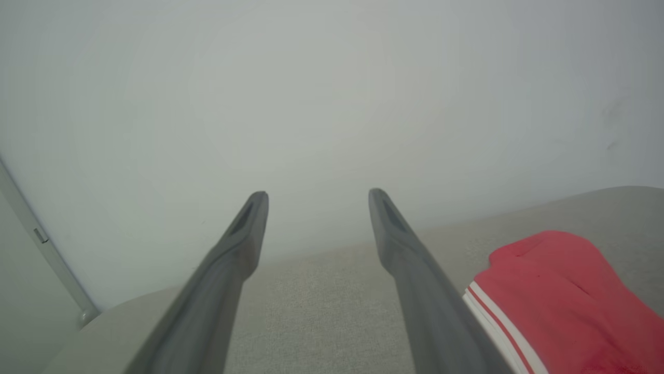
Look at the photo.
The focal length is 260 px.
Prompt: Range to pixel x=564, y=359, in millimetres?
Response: The depth is 179 millimetres.

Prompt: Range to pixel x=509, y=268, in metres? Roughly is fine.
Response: Estimated at 0.26 metres.

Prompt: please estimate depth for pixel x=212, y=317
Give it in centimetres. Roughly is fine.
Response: It's roughly 6 centimetres from the lens.

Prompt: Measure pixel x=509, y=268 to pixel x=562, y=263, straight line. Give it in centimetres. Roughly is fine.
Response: Approximately 5 centimetres.

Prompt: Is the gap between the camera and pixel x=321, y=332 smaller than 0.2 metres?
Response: No

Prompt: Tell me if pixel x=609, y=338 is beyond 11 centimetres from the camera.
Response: Yes

